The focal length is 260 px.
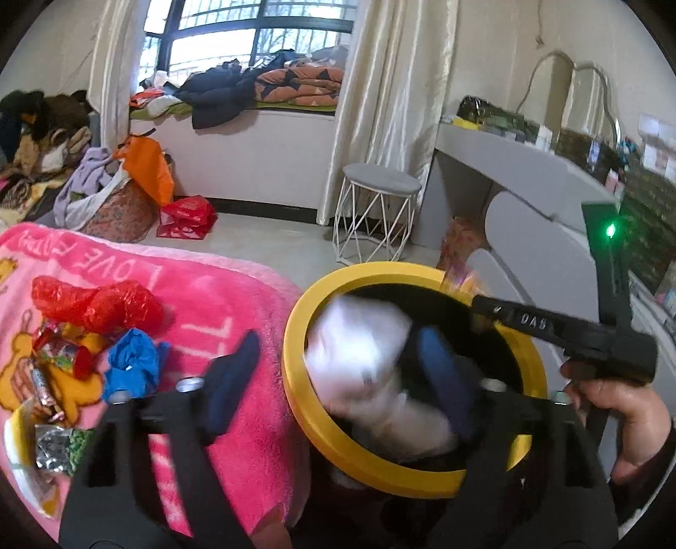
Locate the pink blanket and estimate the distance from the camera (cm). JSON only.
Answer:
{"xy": [237, 304], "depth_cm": 25.3}

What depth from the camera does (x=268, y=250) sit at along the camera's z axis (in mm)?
1275

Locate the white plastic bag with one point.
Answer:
(359, 359)

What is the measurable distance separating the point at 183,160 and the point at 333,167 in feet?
3.187

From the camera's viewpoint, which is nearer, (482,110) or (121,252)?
(121,252)

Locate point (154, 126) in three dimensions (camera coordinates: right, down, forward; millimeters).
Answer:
(-1156, -894, 1150)

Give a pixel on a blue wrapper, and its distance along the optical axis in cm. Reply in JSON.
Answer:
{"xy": [131, 363], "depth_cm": 14.6}

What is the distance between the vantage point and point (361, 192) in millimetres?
1214

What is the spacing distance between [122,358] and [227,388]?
0.152m

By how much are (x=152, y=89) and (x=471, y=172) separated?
2.187 m

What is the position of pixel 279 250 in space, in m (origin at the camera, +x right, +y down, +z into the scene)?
(-0.296, -0.094, 1.288)

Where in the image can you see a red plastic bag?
[97,304]

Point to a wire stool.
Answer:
(376, 211)

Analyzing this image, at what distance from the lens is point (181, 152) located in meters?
1.262

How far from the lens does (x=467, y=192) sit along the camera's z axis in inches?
51.08

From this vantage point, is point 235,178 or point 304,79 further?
point 235,178

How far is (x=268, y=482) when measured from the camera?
0.132m

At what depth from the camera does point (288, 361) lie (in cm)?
18.3

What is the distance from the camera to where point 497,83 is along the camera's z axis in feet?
3.173

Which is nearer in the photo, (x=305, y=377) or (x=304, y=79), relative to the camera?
(x=305, y=377)

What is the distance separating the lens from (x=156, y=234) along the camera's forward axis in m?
1.194

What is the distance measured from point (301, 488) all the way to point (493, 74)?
172.3 centimetres
